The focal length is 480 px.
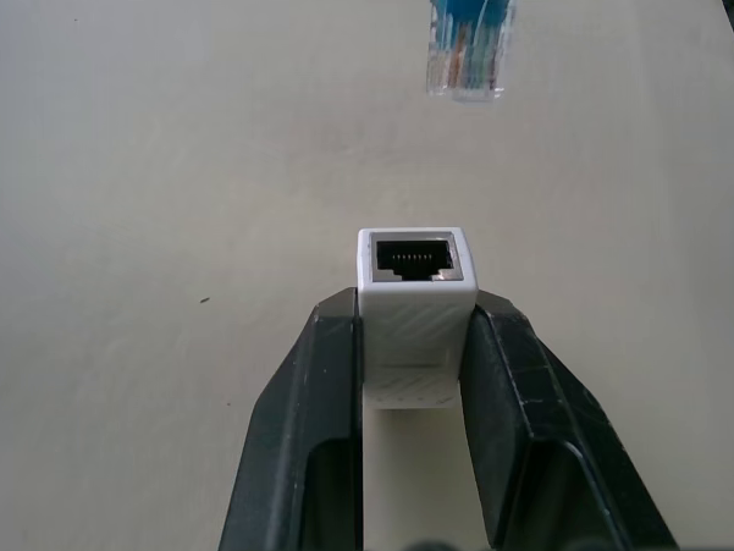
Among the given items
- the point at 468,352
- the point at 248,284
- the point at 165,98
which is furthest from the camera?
the point at 165,98

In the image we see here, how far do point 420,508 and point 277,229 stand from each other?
6.9 cm

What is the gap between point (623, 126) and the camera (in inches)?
6.06

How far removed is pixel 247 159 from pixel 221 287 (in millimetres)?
38

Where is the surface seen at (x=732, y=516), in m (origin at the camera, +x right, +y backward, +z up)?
(0.071, -0.092, -0.047)

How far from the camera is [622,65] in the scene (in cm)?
17.2

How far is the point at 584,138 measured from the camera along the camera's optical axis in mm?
148

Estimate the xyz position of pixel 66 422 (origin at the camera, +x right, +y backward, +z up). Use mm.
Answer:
(-57, -91, -28)

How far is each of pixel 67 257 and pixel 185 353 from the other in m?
0.037

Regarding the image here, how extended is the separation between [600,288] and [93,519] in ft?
0.387

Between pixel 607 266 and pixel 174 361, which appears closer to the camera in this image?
pixel 174 361

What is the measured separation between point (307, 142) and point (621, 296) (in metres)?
0.090

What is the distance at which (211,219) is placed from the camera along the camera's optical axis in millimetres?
115

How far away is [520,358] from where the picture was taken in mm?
70

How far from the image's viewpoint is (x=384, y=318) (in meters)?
0.083

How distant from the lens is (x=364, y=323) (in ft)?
0.275

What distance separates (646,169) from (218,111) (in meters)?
0.127

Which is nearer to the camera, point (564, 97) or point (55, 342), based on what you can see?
point (55, 342)

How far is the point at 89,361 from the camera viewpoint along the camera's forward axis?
97mm

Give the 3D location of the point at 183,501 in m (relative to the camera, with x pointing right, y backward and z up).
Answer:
(-0.033, -0.085, -0.040)

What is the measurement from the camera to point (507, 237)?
12.3 centimetres

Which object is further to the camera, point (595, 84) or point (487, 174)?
point (595, 84)

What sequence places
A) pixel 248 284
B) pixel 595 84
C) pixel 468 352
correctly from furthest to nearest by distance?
1. pixel 595 84
2. pixel 248 284
3. pixel 468 352
